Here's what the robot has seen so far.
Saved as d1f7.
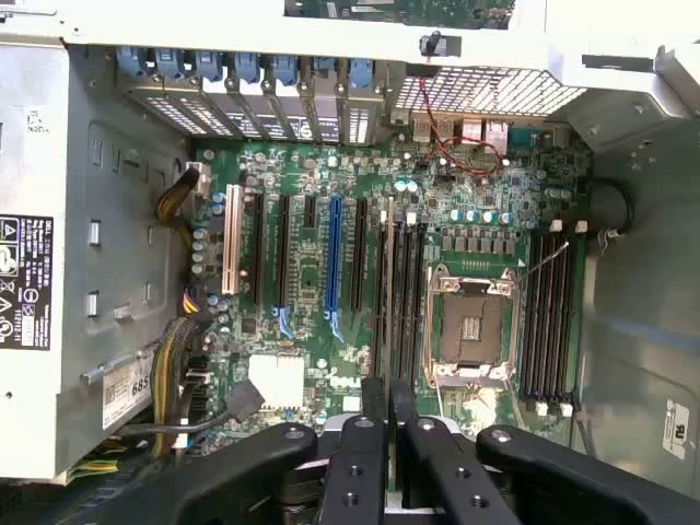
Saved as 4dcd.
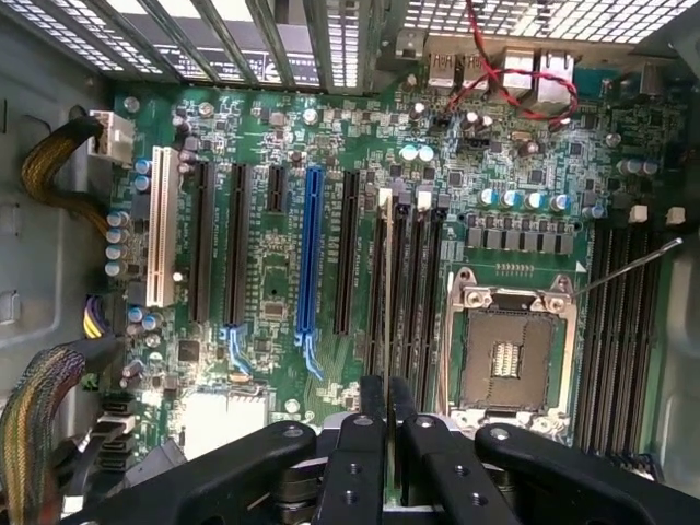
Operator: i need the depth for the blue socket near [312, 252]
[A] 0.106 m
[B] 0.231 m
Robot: [B]
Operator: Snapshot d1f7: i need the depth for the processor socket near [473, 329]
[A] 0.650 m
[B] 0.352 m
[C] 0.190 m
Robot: [B]
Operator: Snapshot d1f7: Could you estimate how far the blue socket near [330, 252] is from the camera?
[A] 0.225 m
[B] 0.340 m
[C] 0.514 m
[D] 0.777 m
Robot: [B]
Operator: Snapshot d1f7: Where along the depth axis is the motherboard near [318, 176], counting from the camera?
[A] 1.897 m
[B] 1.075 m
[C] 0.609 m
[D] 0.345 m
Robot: [D]
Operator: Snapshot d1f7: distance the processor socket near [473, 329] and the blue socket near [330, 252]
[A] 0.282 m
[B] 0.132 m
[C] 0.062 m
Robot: [B]
